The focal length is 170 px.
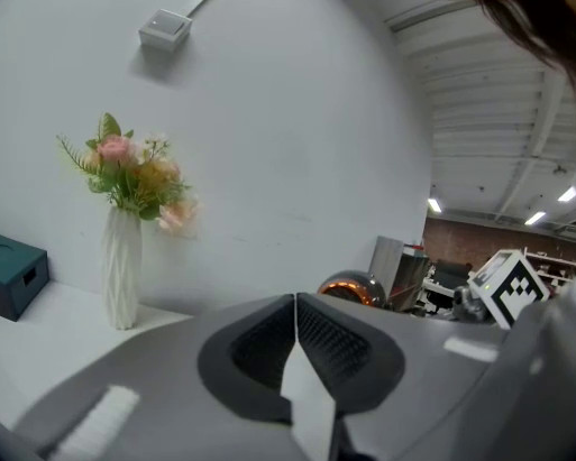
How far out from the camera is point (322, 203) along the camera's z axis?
0.53m

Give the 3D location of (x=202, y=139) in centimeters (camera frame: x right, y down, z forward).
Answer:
(-18.1, -18.8, 30.2)

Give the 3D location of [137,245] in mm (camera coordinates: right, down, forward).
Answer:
(-238, 29, 218)

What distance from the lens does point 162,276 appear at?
0.31 metres

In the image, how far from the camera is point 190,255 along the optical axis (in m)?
0.34

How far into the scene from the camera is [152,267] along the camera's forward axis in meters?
0.30

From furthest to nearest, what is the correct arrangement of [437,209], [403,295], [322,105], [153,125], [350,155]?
1. [437,209]
2. [403,295]
3. [350,155]
4. [322,105]
5. [153,125]

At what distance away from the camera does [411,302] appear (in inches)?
42.51

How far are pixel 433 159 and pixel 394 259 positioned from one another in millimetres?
2591

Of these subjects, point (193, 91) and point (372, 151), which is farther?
point (372, 151)

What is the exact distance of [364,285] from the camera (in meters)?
0.14

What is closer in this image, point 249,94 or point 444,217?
point 249,94

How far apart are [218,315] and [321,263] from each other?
528mm

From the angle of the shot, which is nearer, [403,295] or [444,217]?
[403,295]

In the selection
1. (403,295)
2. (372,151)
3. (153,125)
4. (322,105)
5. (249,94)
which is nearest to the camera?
(153,125)

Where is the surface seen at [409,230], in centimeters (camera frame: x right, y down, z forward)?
(86.5, 1.6, 106.2)

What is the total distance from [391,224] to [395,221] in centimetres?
6.3

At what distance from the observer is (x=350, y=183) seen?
0.59 meters

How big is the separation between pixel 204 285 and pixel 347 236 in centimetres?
50.9

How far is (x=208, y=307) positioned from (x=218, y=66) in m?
0.58

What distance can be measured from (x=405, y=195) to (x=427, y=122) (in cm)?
96.9

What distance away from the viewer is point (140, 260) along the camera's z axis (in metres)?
0.23

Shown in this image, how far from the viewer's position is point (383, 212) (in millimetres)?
775
